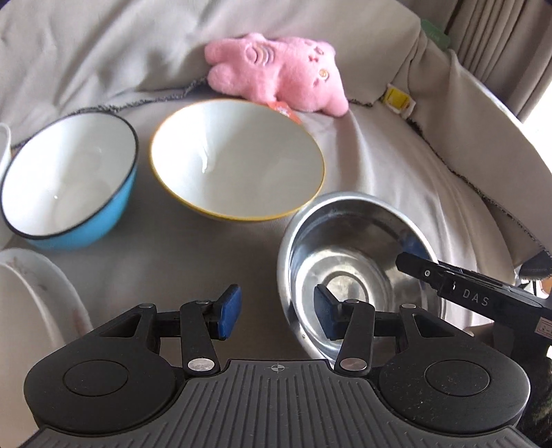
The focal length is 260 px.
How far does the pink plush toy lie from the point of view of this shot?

0.341 m

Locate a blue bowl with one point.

<69, 183>

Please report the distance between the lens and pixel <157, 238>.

0.220 m

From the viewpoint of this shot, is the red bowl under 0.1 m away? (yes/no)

I'd need a view that shows the red bowl, and this one doesn't.

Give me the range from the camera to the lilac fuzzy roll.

I can't spot any lilac fuzzy roll.

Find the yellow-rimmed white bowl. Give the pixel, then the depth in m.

<238, 159>, 0.275 m

